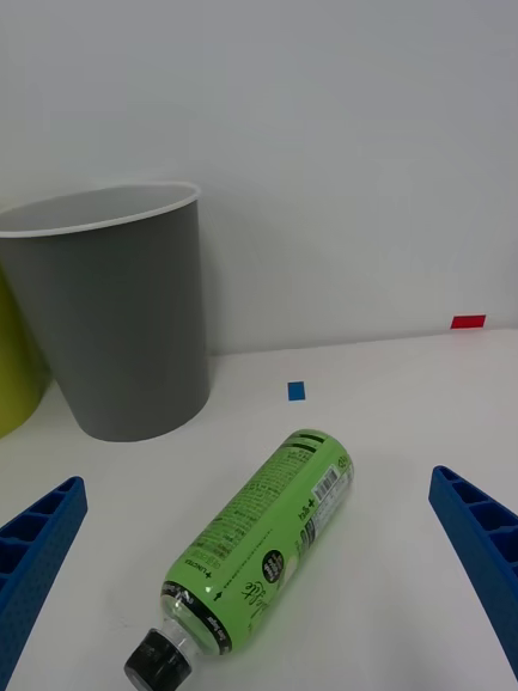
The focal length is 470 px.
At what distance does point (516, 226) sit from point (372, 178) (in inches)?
7.46

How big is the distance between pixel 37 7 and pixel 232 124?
21.2 cm

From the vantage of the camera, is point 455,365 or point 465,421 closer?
point 465,421

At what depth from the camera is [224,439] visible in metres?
0.479

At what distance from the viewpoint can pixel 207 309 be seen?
2.015 feet

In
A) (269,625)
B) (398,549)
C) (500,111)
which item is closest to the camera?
(269,625)

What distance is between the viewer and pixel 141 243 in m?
0.388

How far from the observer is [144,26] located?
0.460 m

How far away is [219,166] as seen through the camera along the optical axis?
0.528m

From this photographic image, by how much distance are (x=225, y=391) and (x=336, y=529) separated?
0.761ft

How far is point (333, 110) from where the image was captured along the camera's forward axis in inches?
19.79

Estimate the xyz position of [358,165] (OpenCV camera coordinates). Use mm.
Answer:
(112, -203, 531)

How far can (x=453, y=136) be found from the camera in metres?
0.518

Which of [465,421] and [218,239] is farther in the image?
[218,239]

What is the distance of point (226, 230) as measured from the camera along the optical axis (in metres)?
0.564

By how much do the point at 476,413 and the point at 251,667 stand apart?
0.327 meters

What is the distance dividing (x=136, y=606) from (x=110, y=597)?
0.023 meters

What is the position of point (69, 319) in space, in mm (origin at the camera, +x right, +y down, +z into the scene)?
(-164, -22, 408)

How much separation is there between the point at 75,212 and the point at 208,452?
12.02 inches

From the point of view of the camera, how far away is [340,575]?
33.2 cm

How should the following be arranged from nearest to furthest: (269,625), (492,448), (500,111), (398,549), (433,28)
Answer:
1. (269,625)
2. (398,549)
3. (492,448)
4. (433,28)
5. (500,111)

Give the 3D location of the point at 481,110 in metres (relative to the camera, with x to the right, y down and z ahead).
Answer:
(0.239, -0.253, 0.506)
